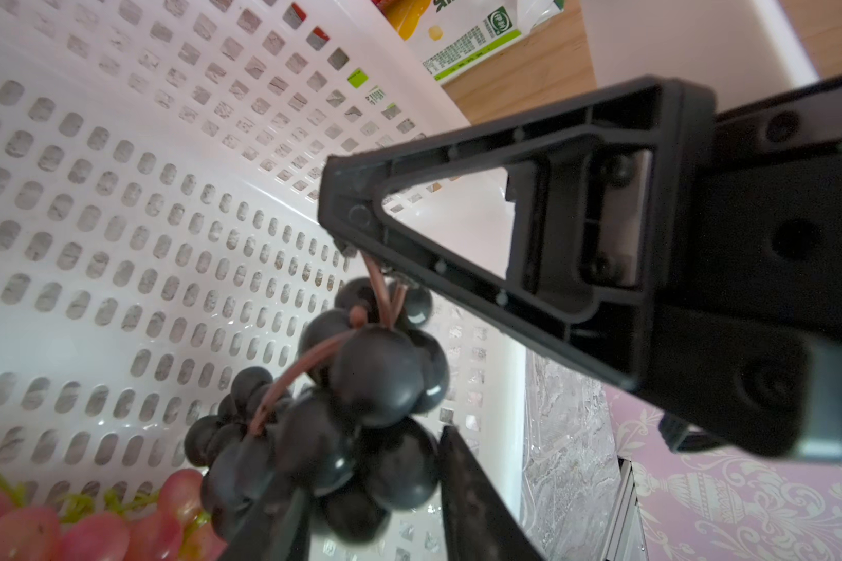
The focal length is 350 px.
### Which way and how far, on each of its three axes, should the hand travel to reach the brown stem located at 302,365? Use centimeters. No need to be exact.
2 to the left / 2 up / 1 forward

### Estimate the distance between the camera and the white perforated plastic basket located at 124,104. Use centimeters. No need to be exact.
16

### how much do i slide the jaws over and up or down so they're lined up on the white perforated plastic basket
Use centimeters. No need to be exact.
11 to the left / 7 up

